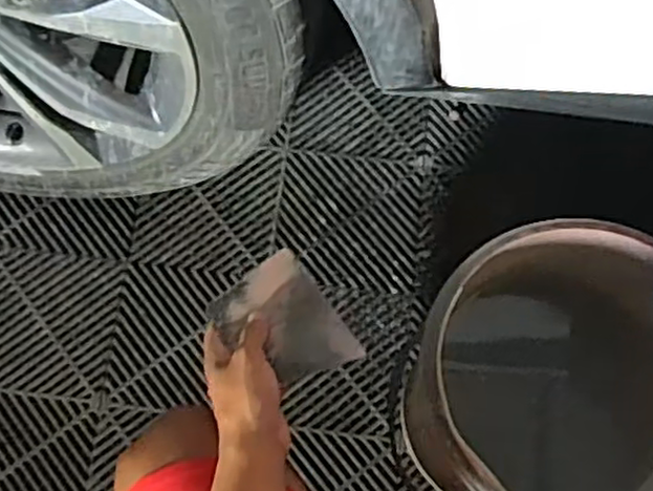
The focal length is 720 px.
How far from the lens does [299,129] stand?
109.1cm

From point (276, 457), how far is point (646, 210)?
0.655 meters

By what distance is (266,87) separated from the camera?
0.702m

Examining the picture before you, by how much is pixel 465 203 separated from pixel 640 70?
426mm

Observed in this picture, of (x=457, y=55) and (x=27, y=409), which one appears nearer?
(x=457, y=55)

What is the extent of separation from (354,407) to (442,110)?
45.7cm

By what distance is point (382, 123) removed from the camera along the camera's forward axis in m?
1.099

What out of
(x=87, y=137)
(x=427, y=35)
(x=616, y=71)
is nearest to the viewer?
(x=427, y=35)

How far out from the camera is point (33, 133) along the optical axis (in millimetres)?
899

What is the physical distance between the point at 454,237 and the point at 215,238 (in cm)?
34.0

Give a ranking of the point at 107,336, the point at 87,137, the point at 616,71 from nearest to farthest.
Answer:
the point at 616,71 → the point at 87,137 → the point at 107,336

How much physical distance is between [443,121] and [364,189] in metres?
0.157

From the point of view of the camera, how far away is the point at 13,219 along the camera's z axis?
3.311 ft

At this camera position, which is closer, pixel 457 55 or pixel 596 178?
pixel 457 55

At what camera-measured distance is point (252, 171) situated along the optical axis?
1.068 metres

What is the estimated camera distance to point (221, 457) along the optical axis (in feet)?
1.801

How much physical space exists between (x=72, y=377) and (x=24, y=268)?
174 mm

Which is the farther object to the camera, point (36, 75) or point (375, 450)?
point (375, 450)

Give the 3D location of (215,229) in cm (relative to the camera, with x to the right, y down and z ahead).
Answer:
(-16.1, -2.2, 103.1)

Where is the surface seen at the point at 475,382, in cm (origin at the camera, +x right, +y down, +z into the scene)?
(19.2, 17.9, 93.5)

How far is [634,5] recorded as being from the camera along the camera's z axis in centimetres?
62.9

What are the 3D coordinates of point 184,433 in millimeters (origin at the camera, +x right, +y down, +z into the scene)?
(-123, 163, 602)

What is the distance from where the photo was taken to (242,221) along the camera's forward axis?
1.035m
